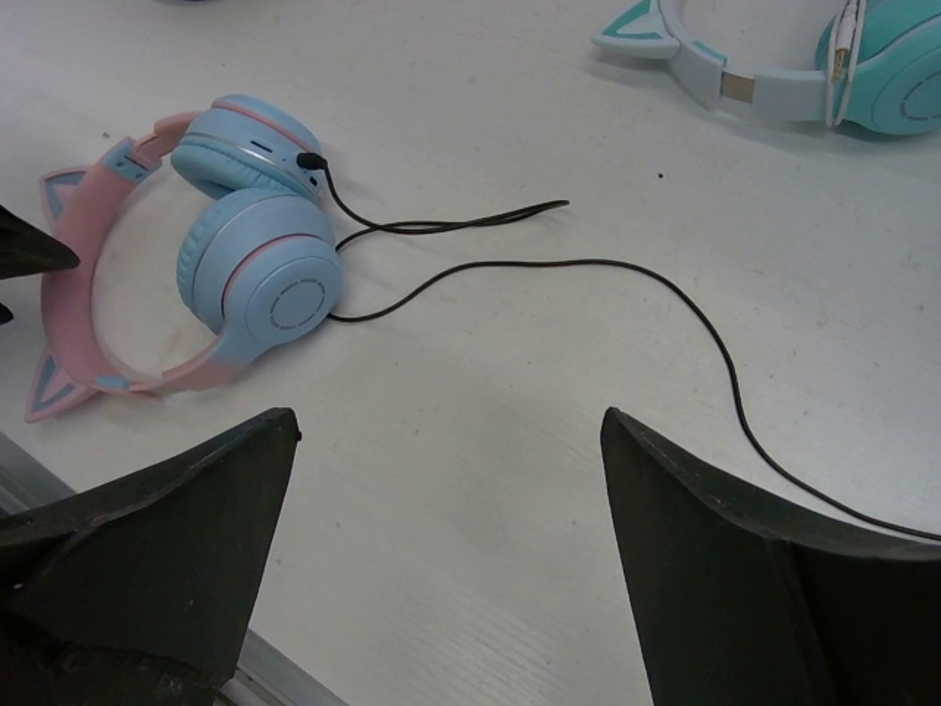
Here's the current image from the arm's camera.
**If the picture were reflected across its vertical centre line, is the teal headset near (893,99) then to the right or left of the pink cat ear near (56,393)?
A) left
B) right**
A

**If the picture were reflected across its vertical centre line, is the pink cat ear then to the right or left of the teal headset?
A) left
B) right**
B

